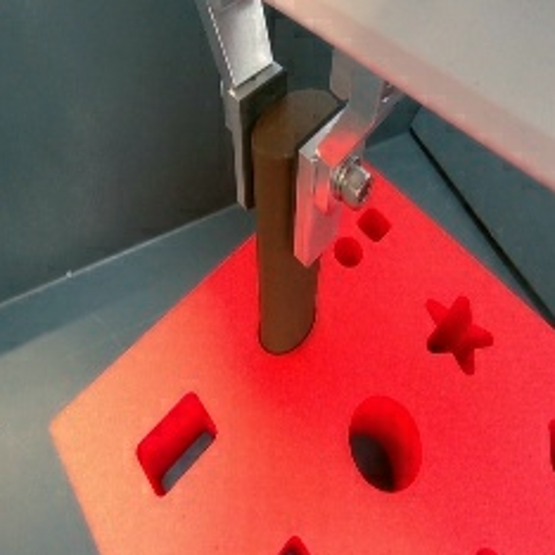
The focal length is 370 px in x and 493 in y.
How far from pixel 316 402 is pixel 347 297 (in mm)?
52

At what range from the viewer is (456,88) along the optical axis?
68mm

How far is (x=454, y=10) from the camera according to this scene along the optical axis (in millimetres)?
64

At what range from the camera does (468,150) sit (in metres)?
0.31

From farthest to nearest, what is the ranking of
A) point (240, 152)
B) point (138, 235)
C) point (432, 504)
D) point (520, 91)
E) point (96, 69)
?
point (138, 235), point (96, 69), point (432, 504), point (240, 152), point (520, 91)

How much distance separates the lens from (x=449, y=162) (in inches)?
12.53

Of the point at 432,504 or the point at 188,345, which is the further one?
the point at 188,345

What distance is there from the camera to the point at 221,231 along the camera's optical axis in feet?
0.98

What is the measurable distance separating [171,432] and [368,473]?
11.3 centimetres

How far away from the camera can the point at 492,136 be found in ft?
0.22

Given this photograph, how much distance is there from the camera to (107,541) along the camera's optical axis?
0.16m

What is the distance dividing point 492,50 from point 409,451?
0.16 meters

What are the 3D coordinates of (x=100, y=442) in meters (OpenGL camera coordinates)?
(-0.087, -0.061, -0.178)

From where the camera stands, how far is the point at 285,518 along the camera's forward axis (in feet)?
0.54

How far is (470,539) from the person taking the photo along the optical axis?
0.532 ft

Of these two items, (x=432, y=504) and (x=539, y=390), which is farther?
(x=539, y=390)

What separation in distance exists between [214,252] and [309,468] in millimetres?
157

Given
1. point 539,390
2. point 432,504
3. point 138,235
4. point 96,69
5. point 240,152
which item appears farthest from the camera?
point 138,235

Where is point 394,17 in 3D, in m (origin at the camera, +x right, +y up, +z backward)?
(0.022, 0.037, -0.070)

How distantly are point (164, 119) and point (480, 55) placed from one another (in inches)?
8.60

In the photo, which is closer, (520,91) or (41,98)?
(520,91)

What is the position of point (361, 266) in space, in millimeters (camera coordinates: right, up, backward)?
(51, 5, -226)

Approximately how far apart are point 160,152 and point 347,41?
0.20m
